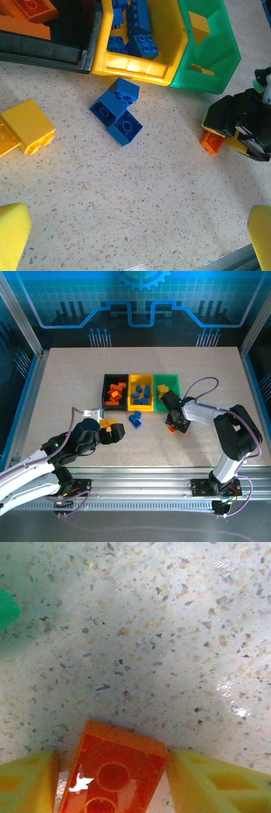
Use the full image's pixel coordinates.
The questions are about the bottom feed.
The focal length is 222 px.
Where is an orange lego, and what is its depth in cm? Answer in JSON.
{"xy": [118, 773], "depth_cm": 8.2}
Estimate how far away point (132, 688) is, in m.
0.086
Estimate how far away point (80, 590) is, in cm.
7.9
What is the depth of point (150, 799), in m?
0.083
